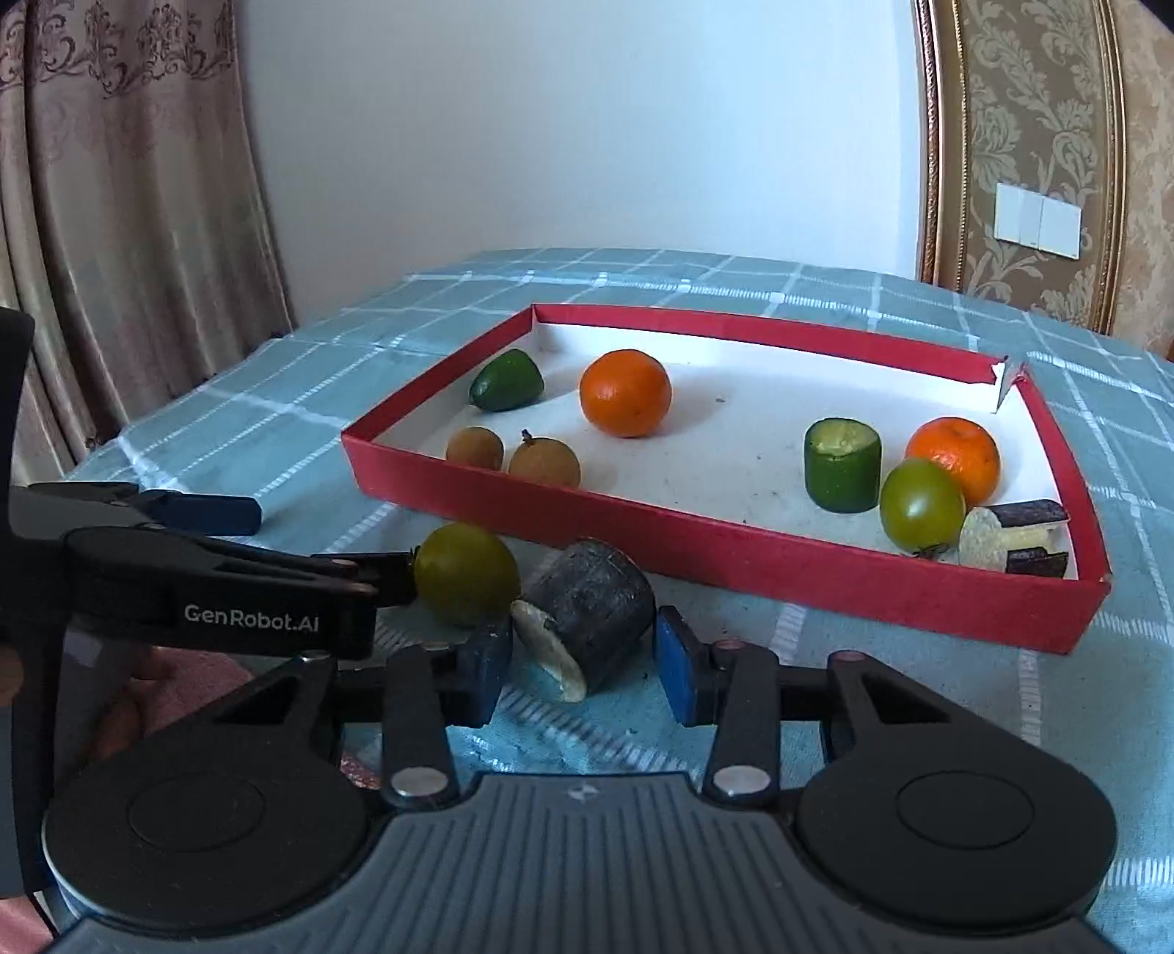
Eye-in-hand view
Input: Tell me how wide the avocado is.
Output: approx. 2.9 cm
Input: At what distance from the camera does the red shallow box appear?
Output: approx. 15.3 cm
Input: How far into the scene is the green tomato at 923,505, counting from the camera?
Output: approx. 16.7 cm
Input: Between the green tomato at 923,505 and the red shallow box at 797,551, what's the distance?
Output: approx. 6.0 cm
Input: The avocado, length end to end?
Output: approx. 4.1 cm
